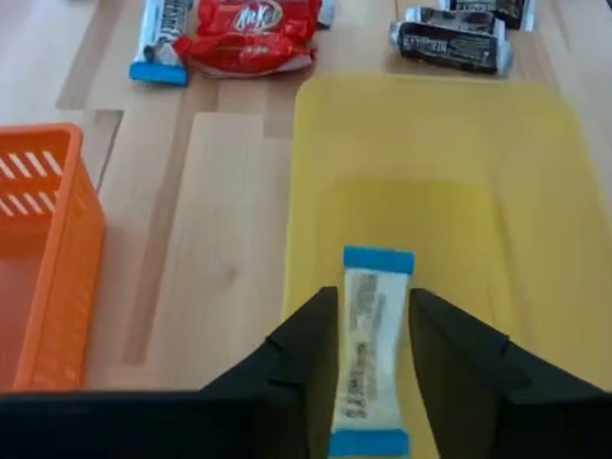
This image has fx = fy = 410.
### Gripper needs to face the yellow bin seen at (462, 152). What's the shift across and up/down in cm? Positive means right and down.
+5.9, -1.9

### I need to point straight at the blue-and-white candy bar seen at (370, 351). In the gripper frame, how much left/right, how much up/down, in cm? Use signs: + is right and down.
+0.3, +4.8

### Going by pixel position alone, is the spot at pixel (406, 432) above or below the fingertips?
Below.

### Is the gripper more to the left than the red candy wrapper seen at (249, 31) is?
No.

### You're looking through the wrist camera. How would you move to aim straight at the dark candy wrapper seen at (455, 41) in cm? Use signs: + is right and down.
+7.1, -8.4

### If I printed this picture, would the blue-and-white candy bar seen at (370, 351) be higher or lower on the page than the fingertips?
Lower.

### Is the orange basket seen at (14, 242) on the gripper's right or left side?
left

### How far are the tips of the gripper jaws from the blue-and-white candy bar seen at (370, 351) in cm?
6.7

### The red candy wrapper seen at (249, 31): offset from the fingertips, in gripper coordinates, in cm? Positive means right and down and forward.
-7.0, -8.9, +20.7

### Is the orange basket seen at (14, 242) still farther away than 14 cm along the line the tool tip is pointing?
No.

